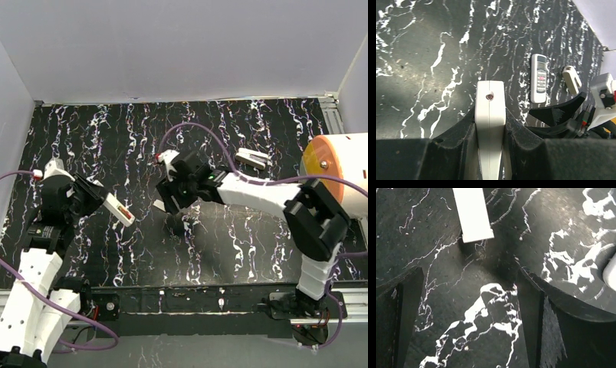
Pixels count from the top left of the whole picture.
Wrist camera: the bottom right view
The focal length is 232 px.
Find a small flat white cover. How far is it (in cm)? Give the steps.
Position in the image: (470, 202)
Opposite edges: (456, 205), (484, 199)
Span in pixels = √((484 - 456)² + (205 - 199)²) = 29 px
True span ≈ 2.4 cm
Depth = focal length · true span / span in pixels = 232 · 2.4 / 29 = 19.2 cm
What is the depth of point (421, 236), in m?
0.208
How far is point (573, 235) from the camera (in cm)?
18.6
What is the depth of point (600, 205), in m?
0.178
